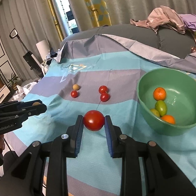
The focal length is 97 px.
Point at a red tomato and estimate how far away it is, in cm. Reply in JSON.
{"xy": [93, 122], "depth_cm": 11.1}
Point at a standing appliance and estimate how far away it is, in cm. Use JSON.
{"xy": [29, 60], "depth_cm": 115.2}
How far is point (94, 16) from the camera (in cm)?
78.0
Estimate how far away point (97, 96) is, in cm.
34.2
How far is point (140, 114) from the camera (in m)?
0.227
